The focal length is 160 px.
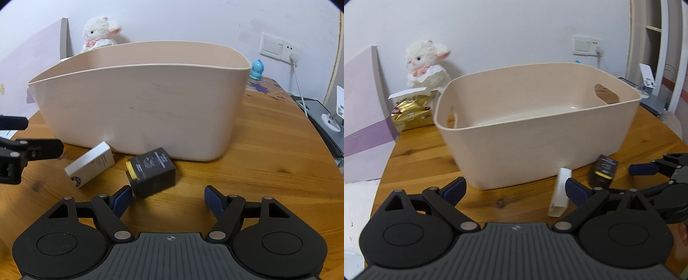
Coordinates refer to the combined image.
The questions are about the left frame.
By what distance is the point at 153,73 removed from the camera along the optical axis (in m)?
0.110

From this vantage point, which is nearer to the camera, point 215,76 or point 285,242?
point 285,242

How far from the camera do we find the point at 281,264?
34mm

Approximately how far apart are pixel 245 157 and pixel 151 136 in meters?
0.129

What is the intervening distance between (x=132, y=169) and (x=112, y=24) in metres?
0.523

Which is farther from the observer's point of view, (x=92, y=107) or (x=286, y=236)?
(x=92, y=107)

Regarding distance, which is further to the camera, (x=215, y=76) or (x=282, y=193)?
(x=282, y=193)

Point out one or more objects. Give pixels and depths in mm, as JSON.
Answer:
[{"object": "small blue figurine", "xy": [257, 70], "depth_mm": 424}, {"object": "wall socket", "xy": [279, 48], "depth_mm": 396}]

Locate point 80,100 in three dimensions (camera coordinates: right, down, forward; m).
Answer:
(-0.091, -0.051, 0.138)

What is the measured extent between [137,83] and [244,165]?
0.159 metres

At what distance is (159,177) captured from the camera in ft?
0.491

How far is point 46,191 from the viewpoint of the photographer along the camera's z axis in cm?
16.2

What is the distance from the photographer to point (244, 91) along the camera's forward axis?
0.416 feet

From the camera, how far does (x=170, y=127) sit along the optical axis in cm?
15.0

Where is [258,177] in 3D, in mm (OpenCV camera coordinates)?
(109, 31, 177)

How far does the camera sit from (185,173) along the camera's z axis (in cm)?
18.5

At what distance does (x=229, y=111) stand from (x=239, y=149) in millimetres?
95

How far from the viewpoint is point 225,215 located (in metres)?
0.072
